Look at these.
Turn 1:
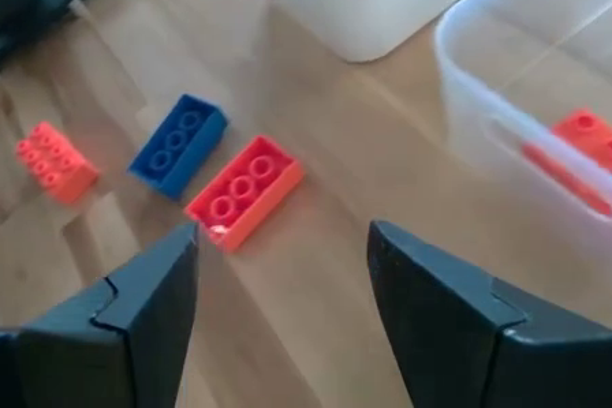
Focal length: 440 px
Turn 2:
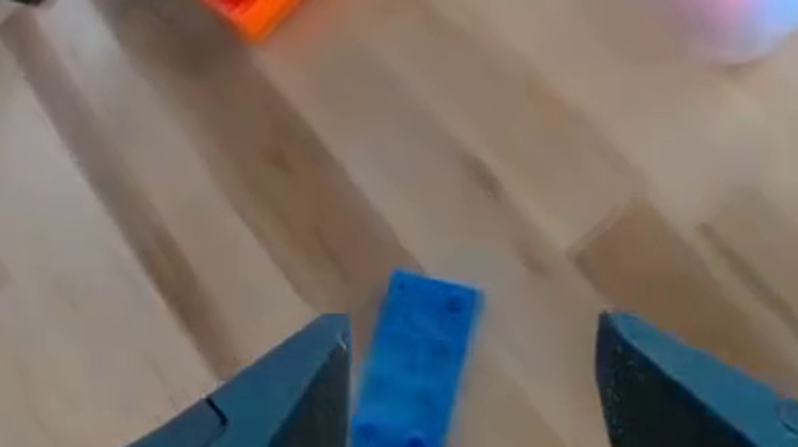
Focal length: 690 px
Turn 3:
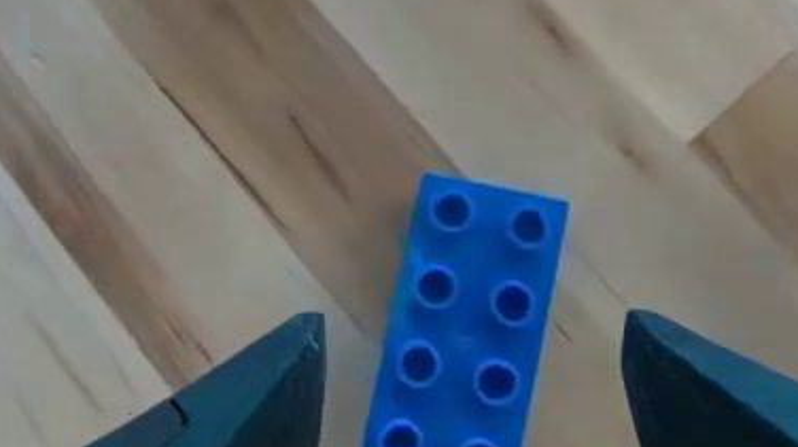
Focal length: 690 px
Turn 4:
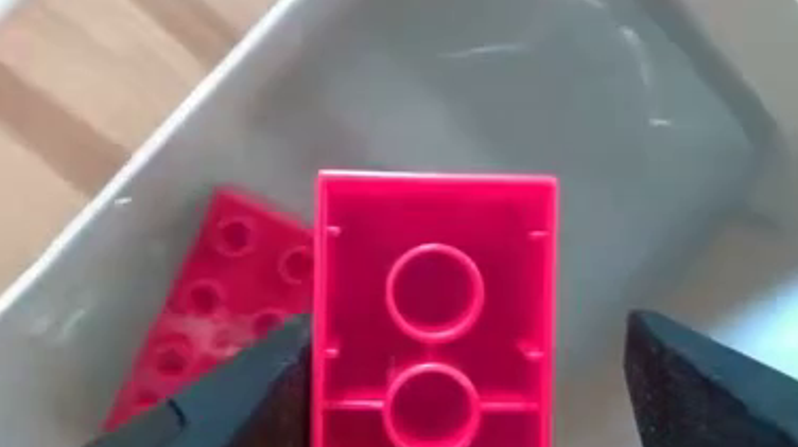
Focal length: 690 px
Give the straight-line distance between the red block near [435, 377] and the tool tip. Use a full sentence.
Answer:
Distance from the claw tips to the red block near [435, 377] is estimated at 0.020 m.
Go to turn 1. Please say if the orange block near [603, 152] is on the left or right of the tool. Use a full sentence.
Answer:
Compared with the jaws, the orange block near [603, 152] is off to the right.
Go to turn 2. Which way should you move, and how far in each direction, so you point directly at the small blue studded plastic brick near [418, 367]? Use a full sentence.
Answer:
Before approaching the small blue studded plastic brick near [418, 367], the arm must first move 0.010 m to the left and 0.072 m down.
